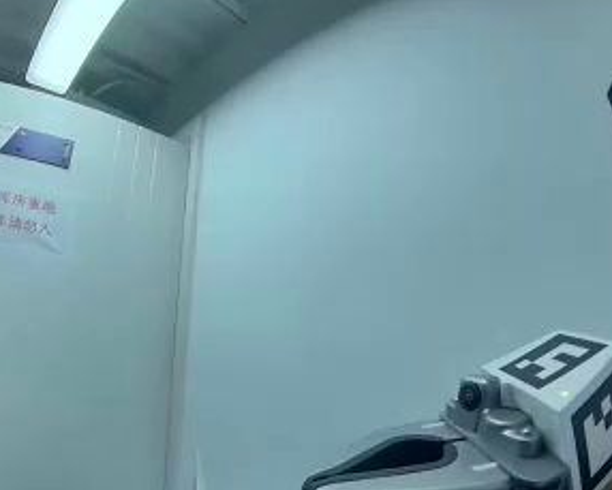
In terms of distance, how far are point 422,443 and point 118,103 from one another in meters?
2.05

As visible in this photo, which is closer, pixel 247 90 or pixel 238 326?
pixel 238 326

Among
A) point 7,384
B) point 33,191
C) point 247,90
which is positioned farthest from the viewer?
point 247,90

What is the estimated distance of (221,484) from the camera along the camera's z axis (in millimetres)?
812

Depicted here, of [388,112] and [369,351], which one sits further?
[388,112]

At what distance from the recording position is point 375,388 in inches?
28.79

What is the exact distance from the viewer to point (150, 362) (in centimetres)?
100.9

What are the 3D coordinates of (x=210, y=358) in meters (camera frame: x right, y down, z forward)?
(-0.308, 0.371, 1.001)

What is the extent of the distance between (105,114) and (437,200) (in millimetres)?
1172

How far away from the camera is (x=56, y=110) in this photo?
3.228 ft

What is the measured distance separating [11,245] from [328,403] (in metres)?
1.05

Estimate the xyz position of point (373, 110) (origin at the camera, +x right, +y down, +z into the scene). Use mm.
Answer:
(198, -383, 982)

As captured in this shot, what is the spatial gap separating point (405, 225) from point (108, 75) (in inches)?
62.98

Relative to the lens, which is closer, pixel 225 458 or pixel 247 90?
pixel 225 458

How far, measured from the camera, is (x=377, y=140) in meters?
0.94

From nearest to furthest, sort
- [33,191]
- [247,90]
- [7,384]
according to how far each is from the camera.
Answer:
[7,384]
[33,191]
[247,90]

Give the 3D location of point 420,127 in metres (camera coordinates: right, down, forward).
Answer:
(0.297, -0.307, 0.892)

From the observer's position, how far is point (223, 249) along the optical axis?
1120mm

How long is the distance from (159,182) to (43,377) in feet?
2.84

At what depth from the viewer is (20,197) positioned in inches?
31.87

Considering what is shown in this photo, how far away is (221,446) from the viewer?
0.86 metres

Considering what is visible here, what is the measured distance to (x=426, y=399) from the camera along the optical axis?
67.2cm

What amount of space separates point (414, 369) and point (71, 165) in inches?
48.05
